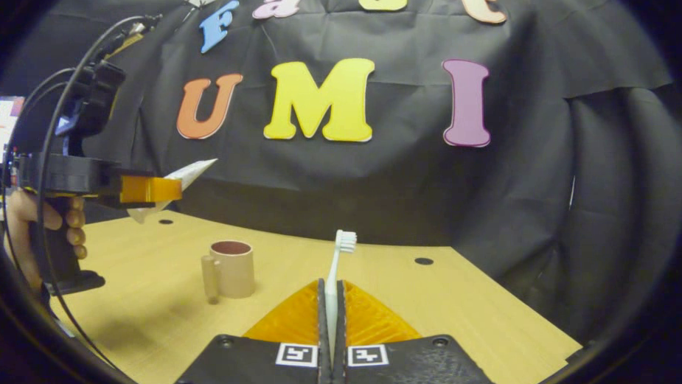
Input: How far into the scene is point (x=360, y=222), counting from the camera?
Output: Around 73.1 cm.
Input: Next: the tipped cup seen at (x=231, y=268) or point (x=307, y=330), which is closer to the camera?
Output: That would be point (x=307, y=330).
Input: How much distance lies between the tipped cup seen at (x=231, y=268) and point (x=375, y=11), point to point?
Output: 101.9 cm
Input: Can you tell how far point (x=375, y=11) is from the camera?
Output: Looks like 65.2 cm.
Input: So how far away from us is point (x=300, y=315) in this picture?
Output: About 10.2 cm.
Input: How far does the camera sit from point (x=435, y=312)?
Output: 34.7 cm.
